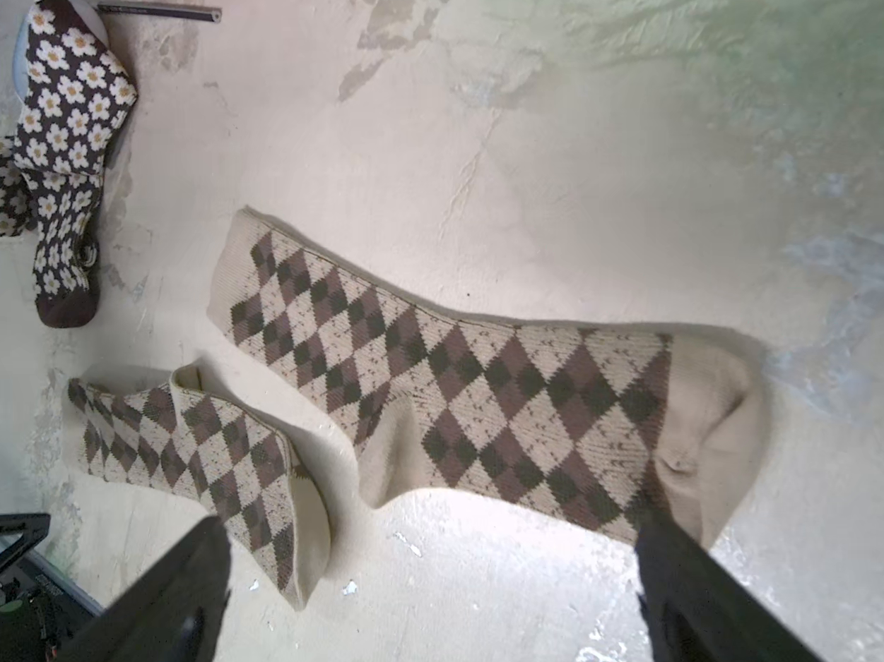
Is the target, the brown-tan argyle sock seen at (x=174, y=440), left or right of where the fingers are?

left

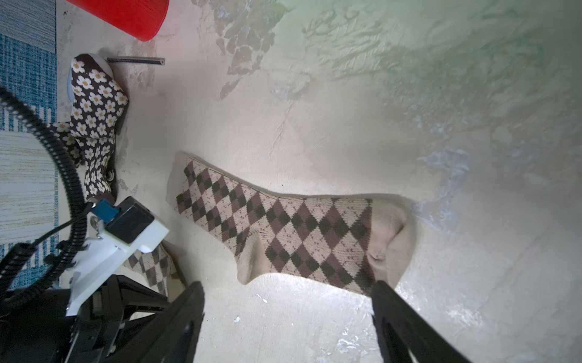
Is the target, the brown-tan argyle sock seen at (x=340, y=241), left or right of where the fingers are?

right

